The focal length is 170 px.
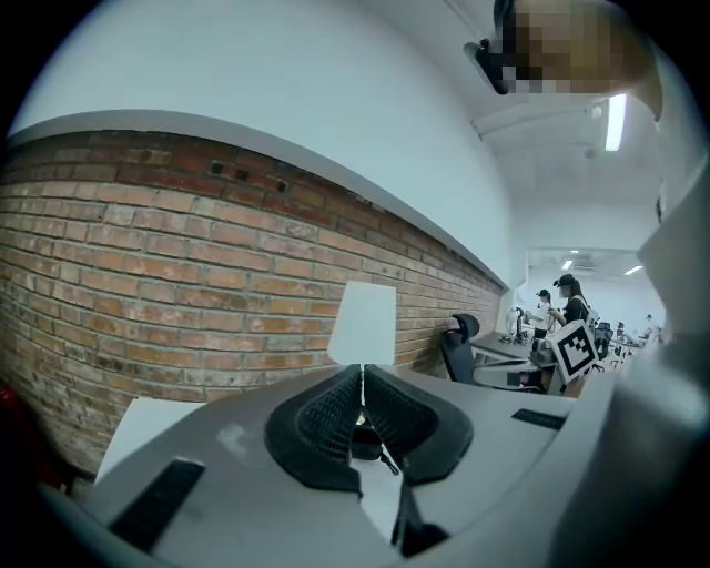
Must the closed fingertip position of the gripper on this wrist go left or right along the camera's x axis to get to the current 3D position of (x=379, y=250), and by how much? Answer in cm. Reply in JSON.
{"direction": "right", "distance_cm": 8.0}

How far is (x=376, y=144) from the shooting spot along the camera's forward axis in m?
0.448

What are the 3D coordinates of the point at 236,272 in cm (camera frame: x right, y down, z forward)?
(-32.4, -3.0, 38.9)

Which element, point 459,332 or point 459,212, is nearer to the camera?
point 459,212

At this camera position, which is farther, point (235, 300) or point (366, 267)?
point (366, 267)

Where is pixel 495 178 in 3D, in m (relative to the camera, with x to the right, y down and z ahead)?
(1.536, -1.186, 1.375)

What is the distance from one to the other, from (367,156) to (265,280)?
1.542ft

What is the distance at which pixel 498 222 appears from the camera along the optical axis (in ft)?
4.497

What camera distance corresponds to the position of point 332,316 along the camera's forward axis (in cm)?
56.2

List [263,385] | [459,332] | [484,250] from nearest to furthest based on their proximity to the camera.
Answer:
1. [263,385]
2. [459,332]
3. [484,250]

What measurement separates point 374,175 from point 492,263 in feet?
4.460

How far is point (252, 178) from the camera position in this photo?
15.01 inches

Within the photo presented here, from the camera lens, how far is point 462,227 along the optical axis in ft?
2.674

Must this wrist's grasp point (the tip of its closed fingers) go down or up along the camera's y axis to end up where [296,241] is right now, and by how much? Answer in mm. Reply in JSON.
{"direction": "up", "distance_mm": 180}

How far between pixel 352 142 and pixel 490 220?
4.687 ft

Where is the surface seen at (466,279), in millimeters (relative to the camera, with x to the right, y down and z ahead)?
(865, -36, 1204)

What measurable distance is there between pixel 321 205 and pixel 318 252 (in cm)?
15.5

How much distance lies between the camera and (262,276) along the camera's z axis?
0.429 metres

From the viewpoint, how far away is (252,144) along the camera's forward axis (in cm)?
30.9

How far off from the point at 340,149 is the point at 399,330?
29.38 inches

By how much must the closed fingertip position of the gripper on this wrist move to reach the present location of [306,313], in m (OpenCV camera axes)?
(-0.171, 0.041, 0.401)

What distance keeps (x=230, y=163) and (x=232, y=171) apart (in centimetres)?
2.7

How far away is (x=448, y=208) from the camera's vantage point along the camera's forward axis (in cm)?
71.9

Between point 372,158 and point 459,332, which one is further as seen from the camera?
point 459,332

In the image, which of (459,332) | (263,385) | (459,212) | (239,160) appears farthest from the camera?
(459,332)

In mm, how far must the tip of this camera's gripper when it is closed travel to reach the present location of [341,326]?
249

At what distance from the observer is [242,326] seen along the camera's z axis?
40.3 cm
